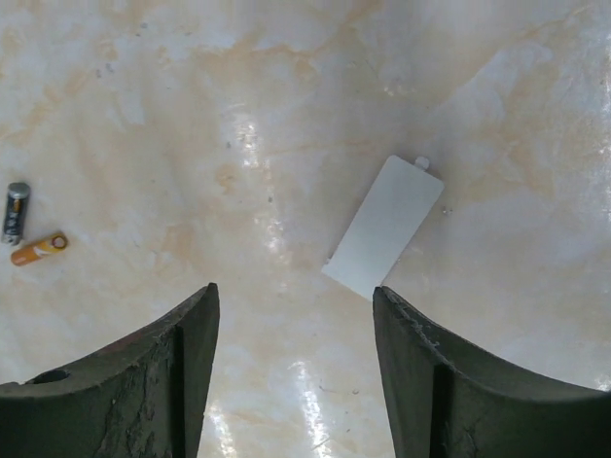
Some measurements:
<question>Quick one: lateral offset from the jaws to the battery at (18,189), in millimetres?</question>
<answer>157 millimetres to the left</answer>
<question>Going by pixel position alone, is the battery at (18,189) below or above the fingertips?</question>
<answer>above</answer>
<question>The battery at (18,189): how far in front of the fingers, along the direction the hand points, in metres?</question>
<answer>0.091 metres</answer>
